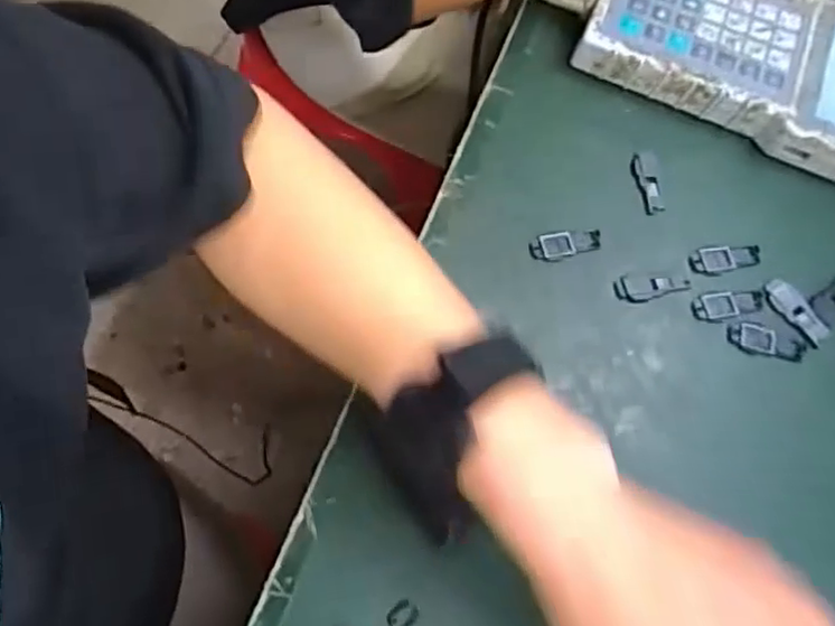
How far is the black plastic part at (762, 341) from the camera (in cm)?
38.8
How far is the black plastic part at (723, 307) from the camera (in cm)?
39.5
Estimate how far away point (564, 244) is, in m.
0.402
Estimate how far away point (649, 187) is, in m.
0.419
